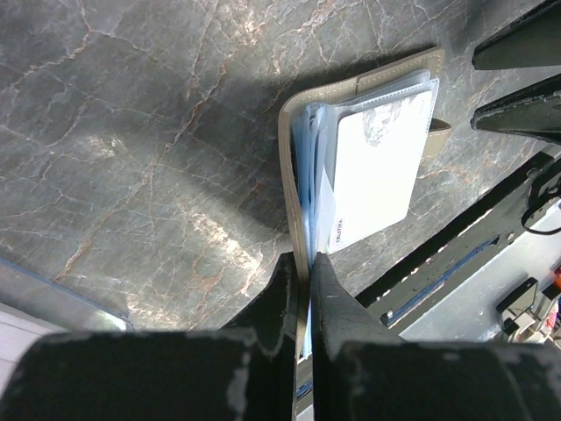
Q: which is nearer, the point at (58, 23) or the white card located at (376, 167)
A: The closer one is the point at (58, 23).
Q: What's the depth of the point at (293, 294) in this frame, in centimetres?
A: I'd say 10.0 cm.
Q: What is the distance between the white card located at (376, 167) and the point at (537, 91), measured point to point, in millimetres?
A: Approximately 76 mm.
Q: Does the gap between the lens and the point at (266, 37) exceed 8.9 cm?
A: yep
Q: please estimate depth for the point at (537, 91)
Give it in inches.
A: 6.0 in from the camera.
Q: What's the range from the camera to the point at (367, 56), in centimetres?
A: Its depth is about 16.6 cm.
